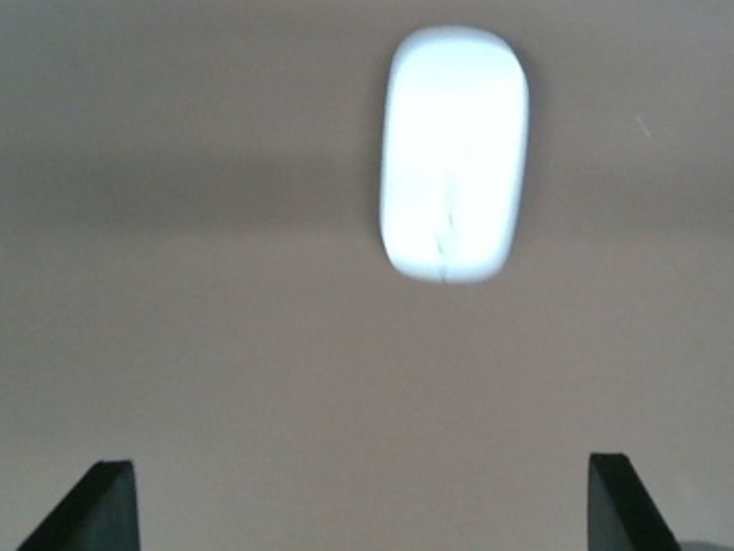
- gripper line to the white mouse, vertical (wrist cam) (centimeters; positive means up): 6.8
- forward TCP travel left to the white mouse (centimeters): 17.3
- sideways alignment to the white mouse (centimeters; positive means right): 2.7
